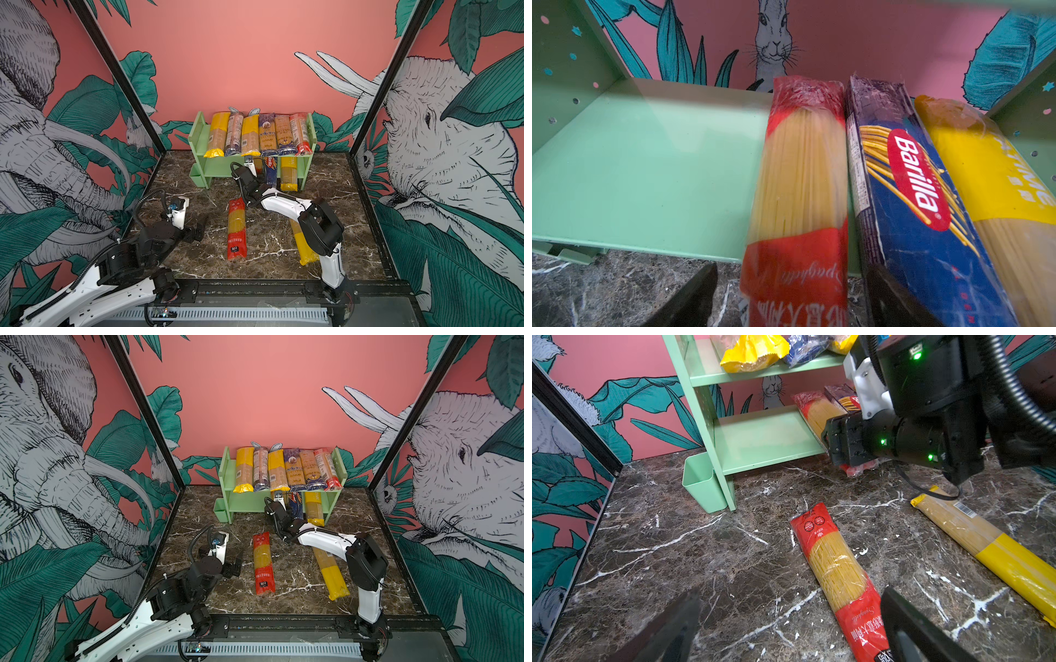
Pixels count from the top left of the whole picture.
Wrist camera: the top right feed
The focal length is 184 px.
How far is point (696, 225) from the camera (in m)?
0.145
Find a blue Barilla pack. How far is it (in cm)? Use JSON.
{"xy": [914, 184], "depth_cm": 12.4}
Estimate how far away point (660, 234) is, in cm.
13.9
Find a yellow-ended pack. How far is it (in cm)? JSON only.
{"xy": [991, 175], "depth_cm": 15.3}
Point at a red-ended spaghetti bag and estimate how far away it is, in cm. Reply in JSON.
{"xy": [801, 184], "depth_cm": 12.3}
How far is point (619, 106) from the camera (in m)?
0.213
